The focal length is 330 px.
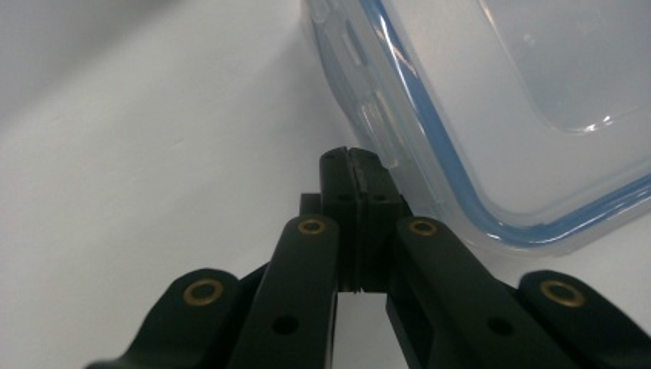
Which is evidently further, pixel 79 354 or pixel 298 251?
pixel 79 354

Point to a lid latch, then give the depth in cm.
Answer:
[367,116], 12.9 cm

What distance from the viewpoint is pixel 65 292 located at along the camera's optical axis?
4.77 inches

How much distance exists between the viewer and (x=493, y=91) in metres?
0.149

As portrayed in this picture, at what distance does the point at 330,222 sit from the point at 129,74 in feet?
0.366

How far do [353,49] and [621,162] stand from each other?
13.3 centimetres

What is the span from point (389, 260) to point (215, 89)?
0.327ft

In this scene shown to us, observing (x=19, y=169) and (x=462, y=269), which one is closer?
(x=462, y=269)

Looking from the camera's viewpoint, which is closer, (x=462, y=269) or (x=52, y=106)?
(x=462, y=269)

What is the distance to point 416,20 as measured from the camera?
151mm

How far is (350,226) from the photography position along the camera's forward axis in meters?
0.087

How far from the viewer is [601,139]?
0.151 metres

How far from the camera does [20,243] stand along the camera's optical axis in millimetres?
123

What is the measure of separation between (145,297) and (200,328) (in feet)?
0.285

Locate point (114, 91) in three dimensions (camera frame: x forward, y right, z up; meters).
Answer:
(0.133, -0.085, 0.038)

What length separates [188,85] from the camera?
0.136 m

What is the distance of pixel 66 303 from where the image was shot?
121 millimetres

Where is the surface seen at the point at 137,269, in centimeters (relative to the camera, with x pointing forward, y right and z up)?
(12.4, -7.1, -3.2)
